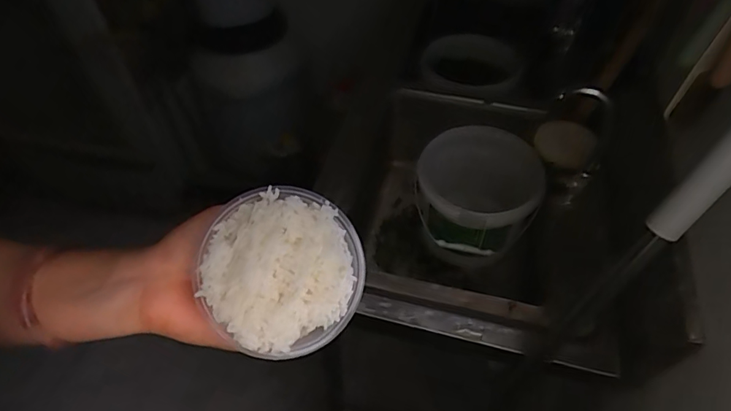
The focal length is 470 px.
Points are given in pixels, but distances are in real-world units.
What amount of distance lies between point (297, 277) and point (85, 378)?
4.548ft

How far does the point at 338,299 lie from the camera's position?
0.312 m

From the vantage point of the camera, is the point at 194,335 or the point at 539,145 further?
the point at 539,145

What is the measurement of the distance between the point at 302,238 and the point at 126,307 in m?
0.122

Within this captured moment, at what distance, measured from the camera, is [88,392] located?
135.5 cm

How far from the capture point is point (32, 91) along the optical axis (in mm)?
1541

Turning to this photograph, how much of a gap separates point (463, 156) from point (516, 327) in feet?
1.330

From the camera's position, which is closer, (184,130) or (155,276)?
(155,276)

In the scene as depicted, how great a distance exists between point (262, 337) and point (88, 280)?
0.126 meters

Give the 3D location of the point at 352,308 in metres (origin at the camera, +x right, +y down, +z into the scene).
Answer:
(-0.008, 0.069, 0.315)

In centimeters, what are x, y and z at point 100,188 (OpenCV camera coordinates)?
(-99.9, -6.6, 177.3)

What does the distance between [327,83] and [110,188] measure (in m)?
0.931

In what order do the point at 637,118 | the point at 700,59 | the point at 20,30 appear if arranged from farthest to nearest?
the point at 20,30, the point at 637,118, the point at 700,59

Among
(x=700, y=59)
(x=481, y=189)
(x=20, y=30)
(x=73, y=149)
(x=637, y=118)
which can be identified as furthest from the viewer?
(x=73, y=149)

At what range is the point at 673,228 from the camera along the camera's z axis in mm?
420

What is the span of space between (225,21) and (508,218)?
1.229 metres

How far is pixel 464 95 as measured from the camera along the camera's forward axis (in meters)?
0.977

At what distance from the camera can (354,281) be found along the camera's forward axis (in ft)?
1.046

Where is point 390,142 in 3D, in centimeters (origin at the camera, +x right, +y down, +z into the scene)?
(7.7, -19.0, 142.5)

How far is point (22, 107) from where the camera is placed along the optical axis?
5.249ft

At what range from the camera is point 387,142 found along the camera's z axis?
1.435 meters

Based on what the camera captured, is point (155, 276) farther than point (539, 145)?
No

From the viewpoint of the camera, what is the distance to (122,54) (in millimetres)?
1353
